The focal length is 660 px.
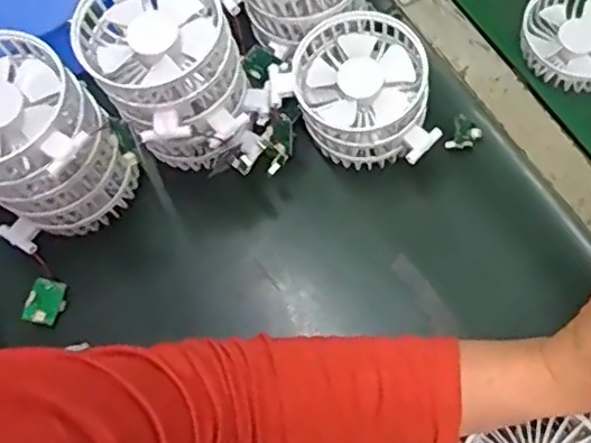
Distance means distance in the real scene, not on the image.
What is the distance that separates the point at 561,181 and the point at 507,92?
85mm

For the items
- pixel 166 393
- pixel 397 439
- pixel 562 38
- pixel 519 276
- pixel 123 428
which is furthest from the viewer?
pixel 562 38

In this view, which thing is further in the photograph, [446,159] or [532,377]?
[446,159]

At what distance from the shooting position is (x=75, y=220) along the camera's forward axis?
0.48 metres

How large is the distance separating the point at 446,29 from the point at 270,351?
0.30 metres

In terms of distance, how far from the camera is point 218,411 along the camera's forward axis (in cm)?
36.0

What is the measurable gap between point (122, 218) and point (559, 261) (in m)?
0.32

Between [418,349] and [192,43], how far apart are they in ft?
0.78

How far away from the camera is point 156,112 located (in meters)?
0.42

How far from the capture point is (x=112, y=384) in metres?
0.32

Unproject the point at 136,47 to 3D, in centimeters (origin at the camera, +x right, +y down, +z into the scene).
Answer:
(-9.8, -10.9, 42.5)

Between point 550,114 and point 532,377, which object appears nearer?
point 532,377

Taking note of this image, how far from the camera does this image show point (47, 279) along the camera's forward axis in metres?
0.49

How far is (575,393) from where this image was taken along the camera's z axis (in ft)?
1.11

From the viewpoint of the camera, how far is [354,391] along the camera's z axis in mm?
374

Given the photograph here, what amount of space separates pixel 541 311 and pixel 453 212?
9.3 cm

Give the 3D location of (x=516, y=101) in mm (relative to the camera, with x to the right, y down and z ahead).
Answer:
(173, -94, 498)

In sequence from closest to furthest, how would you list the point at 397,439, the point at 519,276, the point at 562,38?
1. the point at 397,439
2. the point at 519,276
3. the point at 562,38

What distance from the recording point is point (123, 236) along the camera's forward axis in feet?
1.65

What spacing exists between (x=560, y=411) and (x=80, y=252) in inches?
13.52

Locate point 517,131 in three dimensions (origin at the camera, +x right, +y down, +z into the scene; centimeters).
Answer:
(16.9, -6.9, 48.6)

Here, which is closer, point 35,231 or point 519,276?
point 519,276

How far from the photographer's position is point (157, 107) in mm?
421
